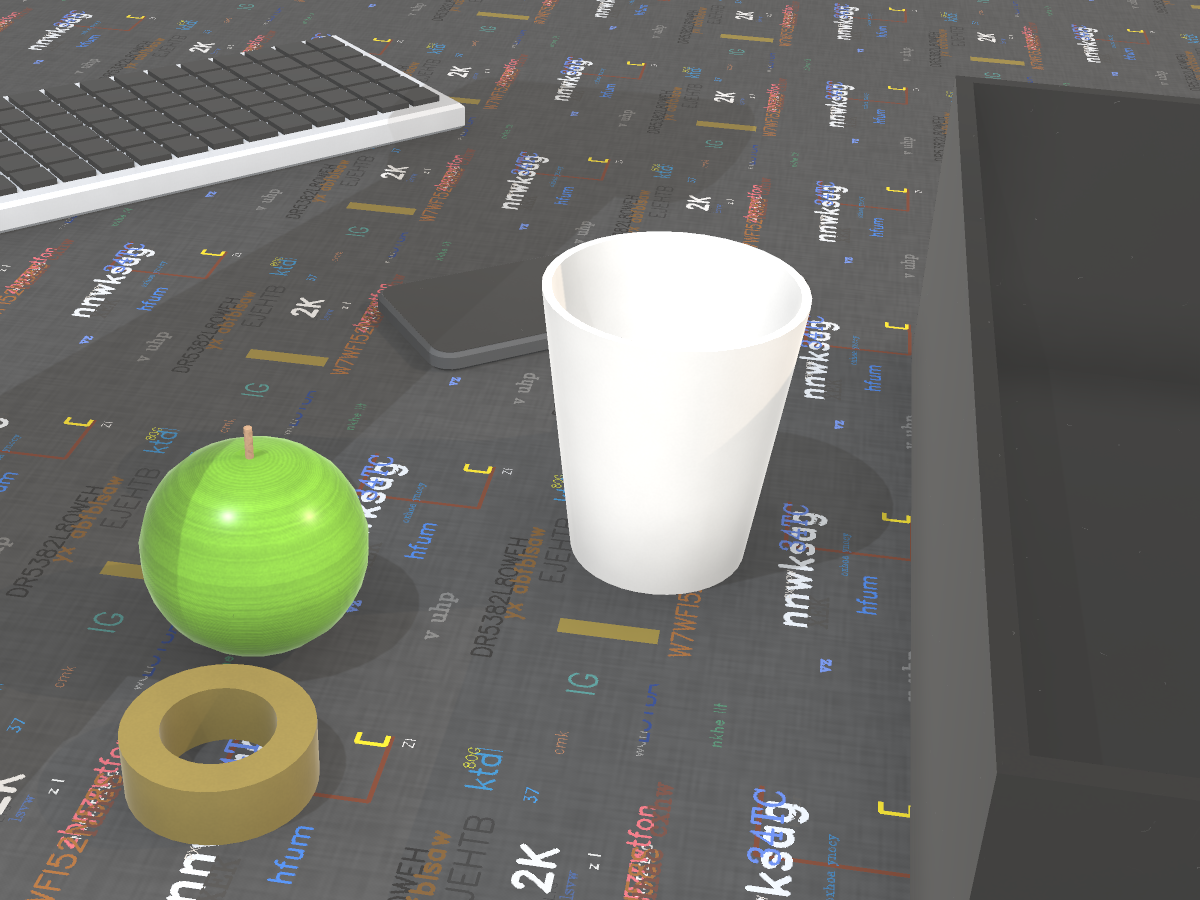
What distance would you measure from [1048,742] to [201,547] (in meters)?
0.254

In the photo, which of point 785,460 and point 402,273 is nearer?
point 785,460

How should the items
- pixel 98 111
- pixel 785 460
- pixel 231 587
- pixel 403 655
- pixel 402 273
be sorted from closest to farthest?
pixel 231 587 → pixel 403 655 → pixel 785 460 → pixel 402 273 → pixel 98 111

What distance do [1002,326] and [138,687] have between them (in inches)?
14.77

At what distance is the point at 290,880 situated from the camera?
0.463 meters

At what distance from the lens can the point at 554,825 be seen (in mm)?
485

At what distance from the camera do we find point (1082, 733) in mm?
524

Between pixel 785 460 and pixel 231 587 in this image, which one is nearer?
pixel 231 587

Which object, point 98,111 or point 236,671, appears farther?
point 98,111

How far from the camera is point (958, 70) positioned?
1.042m

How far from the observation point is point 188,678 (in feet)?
1.645

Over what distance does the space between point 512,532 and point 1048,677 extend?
0.185m

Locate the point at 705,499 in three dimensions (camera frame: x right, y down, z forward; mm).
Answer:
(33, 16, 556)

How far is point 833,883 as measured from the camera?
47.1 centimetres

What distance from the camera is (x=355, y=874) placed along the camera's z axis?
1.527 ft

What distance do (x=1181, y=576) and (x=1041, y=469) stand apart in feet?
0.243

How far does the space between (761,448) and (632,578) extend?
62mm

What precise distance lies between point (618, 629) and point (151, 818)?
0.160 meters

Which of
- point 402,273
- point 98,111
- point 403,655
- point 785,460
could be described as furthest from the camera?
point 98,111

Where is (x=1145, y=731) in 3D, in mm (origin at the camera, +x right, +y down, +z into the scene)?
(163, 84, 526)

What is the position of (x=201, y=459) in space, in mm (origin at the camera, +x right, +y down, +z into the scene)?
(-118, 3, 522)

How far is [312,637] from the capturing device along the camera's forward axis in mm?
529

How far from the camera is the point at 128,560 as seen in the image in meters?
0.581
